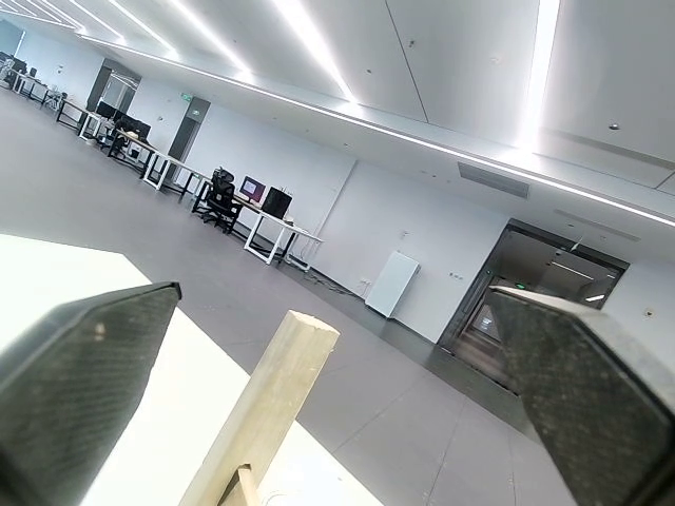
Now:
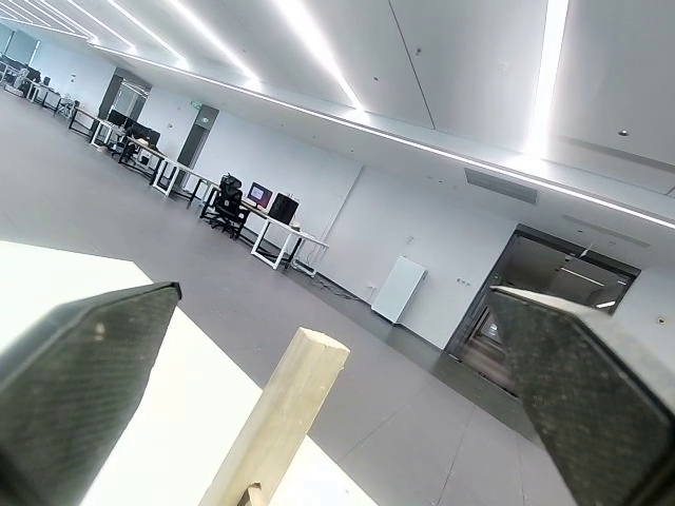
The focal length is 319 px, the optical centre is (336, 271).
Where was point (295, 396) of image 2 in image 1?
[285, 378]
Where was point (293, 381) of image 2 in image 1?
[283, 362]
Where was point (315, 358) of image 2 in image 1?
[305, 340]
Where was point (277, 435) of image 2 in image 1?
[267, 416]
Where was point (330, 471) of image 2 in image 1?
[323, 459]
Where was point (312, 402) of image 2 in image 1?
[302, 383]
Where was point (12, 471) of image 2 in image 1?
on the gripper
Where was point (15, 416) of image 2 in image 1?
on the gripper
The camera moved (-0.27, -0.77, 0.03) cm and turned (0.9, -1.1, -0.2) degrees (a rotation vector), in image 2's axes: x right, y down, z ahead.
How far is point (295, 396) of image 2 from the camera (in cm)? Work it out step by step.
In image 1: (285, 378)
Lens distortion: small
Corrected for the turn = (285, 378) rotated by (-0.9, 1.1, 0.2) degrees = (291, 383)
Parallax in y = 383 - 396 = -13 px
Pixels from centre = 383 - 271 = 112 px
Depth = (focal length * move down - pixels from centre * move ahead) / parallax = (319 * (-0.77) - 112 * 0.03) / (-13) = (-245.63 - 3.36) / (-13) = -248.99 / (-13) = 19.2 cm
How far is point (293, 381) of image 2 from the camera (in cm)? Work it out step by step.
In image 1: (283, 362)
Lens distortion: small
Corrected for the turn = (283, 362) rotated by (-0.9, 1.1, 0.2) degrees = (289, 367)
Parallax in y = 367 - 381 = -14 px
Pixels from centre = 367 - 271 = 96 px
Depth = (focal length * move down - pixels from centre * move ahead) / parallax = (319 * (-0.77) - 96 * 0.03) / (-14) = (-245.63 - 2.88) / (-14) = -248.51 / (-14) = 17.8 cm
